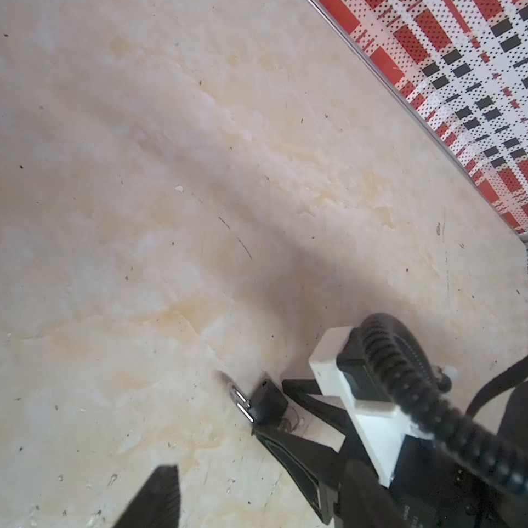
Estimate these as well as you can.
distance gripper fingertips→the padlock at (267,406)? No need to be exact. About 9 inches.
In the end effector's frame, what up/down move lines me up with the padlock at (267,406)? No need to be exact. Down: 6 inches.
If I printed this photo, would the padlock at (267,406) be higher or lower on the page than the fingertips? Higher.
